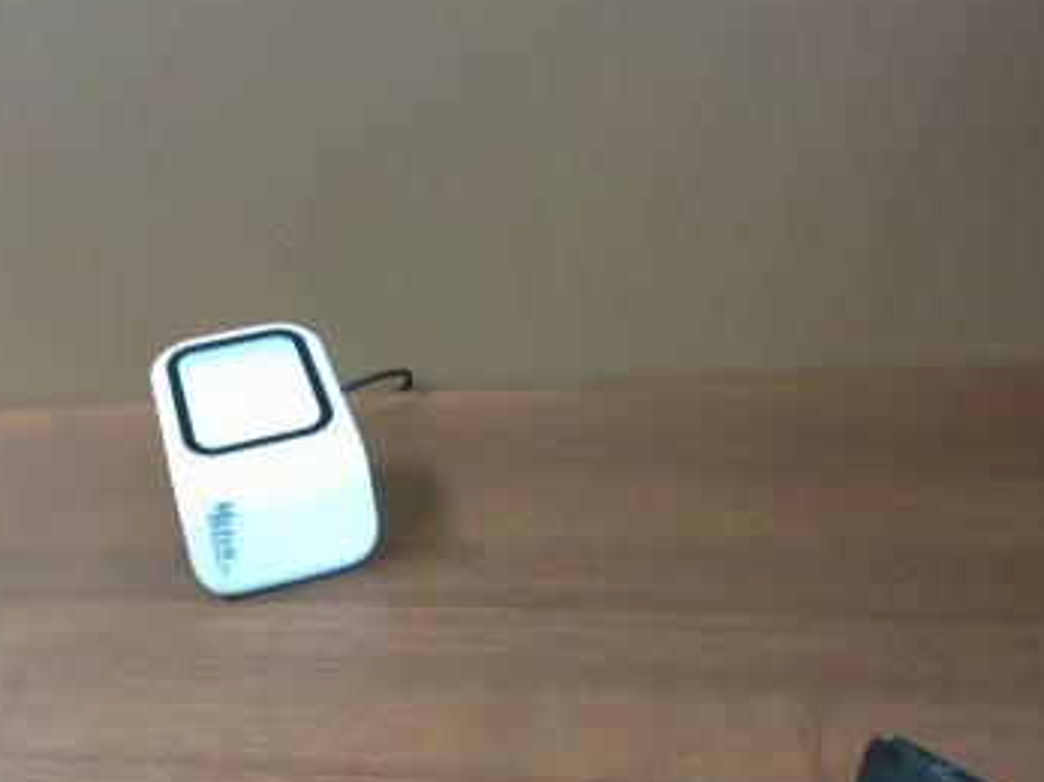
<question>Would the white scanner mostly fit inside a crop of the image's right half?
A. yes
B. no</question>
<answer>B.</answer>
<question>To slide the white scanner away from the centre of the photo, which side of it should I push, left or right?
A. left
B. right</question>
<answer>B.</answer>
